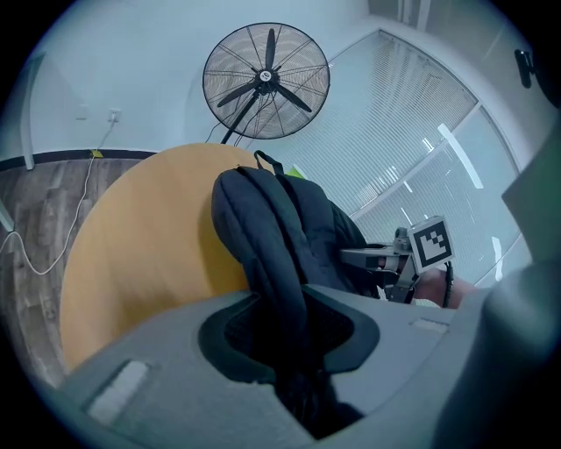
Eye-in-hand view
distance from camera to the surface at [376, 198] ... 74 cm.
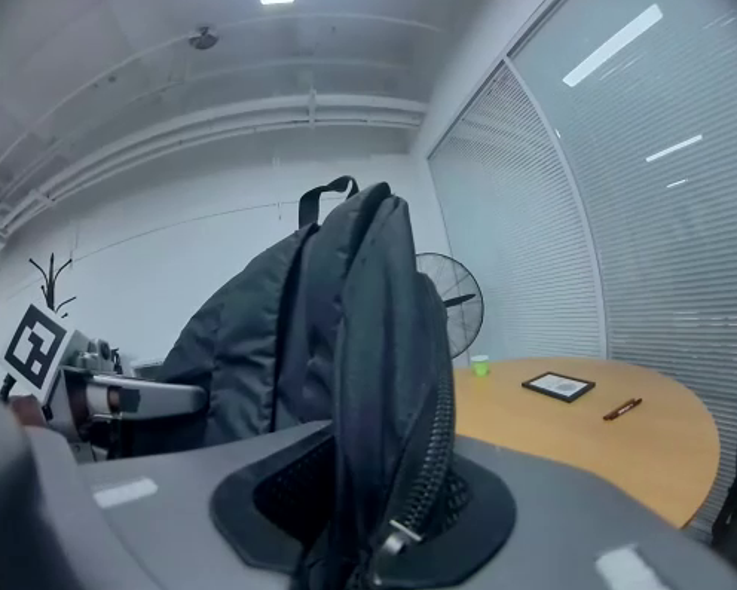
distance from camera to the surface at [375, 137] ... 208 cm.
